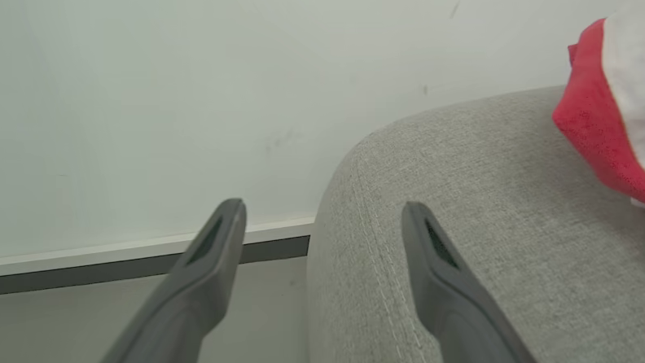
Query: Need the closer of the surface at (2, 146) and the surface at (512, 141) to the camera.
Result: The surface at (512, 141).
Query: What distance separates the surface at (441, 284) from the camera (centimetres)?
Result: 8.1 centimeters.
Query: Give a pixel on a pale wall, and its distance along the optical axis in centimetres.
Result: (52, 24), 42.8 centimeters
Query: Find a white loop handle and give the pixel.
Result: I can't see the white loop handle here.
